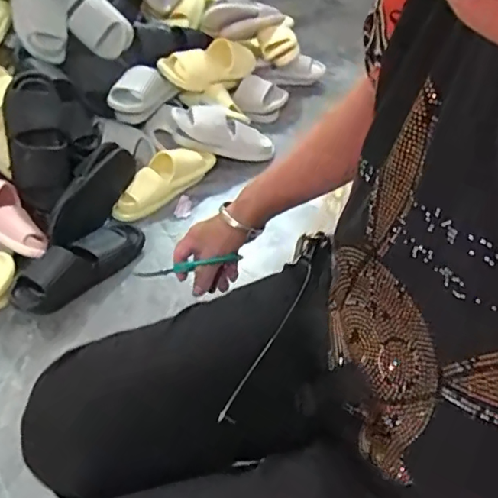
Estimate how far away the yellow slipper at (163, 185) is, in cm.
127.6
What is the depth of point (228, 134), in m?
1.32
